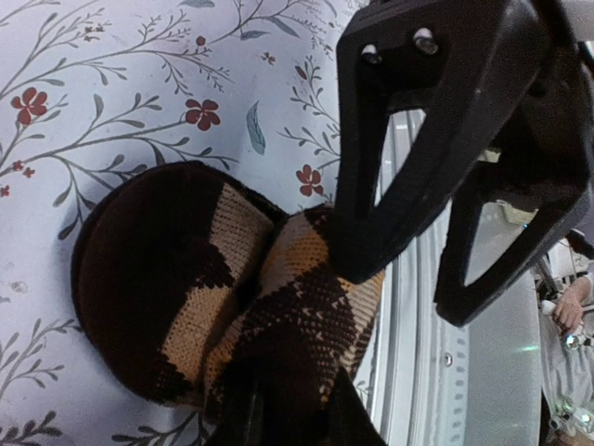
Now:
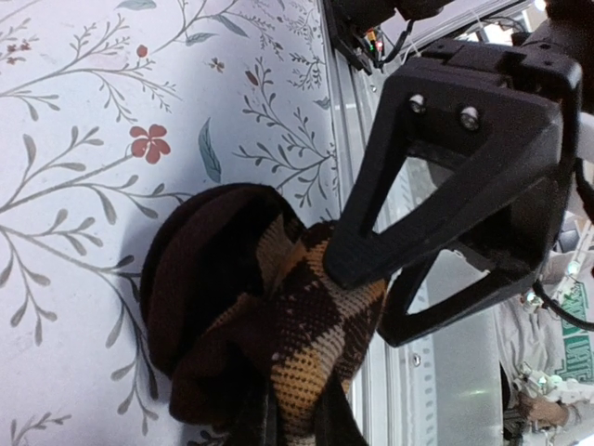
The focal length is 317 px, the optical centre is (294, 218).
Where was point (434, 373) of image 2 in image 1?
[467, 380]
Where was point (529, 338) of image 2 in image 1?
[576, 368]
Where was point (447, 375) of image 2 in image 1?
[482, 387]
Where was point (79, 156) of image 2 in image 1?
[139, 116]
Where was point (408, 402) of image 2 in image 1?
[435, 403]
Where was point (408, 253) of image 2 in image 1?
moved
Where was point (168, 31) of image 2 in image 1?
[225, 26]
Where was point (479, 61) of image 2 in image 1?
moved
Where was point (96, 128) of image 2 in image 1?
[156, 97]
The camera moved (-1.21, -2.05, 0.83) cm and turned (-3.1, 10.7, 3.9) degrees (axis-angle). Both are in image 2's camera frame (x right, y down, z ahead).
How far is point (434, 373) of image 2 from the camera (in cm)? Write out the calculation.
In image 1: (467, 380)
Lens distortion: too large to triangulate
Depth by eye ~ 22.9 cm
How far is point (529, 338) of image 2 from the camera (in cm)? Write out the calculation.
In image 1: (576, 368)
Lens distortion: too large to triangulate
Depth by eye ~ 69.7 cm
